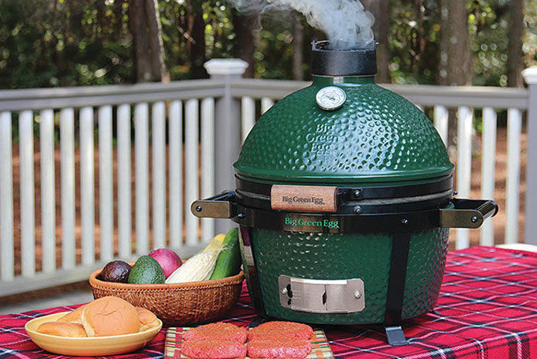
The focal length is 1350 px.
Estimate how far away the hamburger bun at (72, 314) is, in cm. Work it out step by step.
Edge pixels: (58, 319), (87, 305)
Physical size: about 5.1 cm
Apparent size = sqrt((87 - 58)^2 + (319 - 305)^2) = 32 px
Depth = focal length * physical size / apparent size = 1350 * 5.1 / 32 = 215.2 cm
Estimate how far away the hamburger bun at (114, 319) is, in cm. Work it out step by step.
Edge pixels: (81, 317), (139, 317)
Physical size: about 9.1 cm
Apparent size = 139 - 81 = 58 px
Depth = focal length * physical size / apparent size = 1350 * 9.1 / 58 = 211.8 cm
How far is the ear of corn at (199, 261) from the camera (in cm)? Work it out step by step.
Edge pixels: (167, 284), (225, 234)
Physical size: about 13.1 cm
Apparent size = sqrt((225 - 167)^2 + (284 - 234)^2) = 77 px
Depth = focal length * physical size / apparent size = 1350 * 13.1 / 77 = 229.7 cm
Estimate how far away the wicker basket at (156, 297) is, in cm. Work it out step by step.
Edge pixels: (92, 294), (239, 296)
Physical size: about 24.6 cm
Apparent size = sqrt((239 - 92)^2 + (296 - 294)^2) = 147 px
Depth = focal length * physical size / apparent size = 1350 * 24.6 / 147 = 225.9 cm
